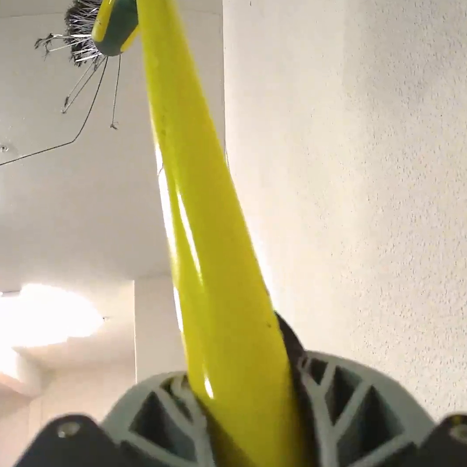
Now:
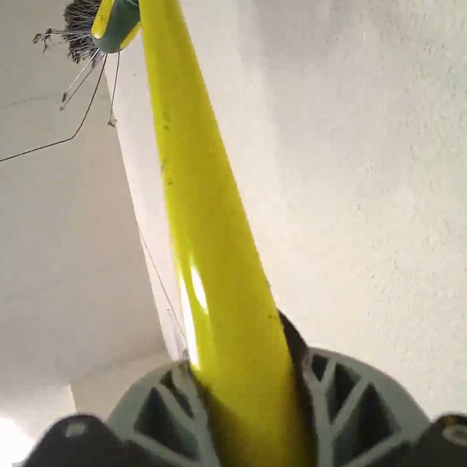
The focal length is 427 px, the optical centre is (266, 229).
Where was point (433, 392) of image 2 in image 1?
out of view
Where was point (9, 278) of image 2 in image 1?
[95, 174]
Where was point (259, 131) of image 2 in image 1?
[379, 136]
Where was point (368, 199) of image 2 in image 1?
out of view
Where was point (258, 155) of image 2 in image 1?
[370, 162]
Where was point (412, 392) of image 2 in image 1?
out of view
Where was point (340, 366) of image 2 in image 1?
on the gripper
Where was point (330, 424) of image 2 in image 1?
on the gripper
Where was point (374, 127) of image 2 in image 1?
out of view
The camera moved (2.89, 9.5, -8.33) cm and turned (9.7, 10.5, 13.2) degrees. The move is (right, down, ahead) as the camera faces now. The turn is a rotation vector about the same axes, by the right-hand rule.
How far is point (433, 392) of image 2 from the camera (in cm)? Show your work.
Match in image 1: out of view, so can't triangulate
Estimated depth ≈ 38.7 cm
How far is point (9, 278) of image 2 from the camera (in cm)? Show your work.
Match in image 1: (95, 174)
Lens distortion: too large to triangulate
Estimated depth ≈ 260.4 cm
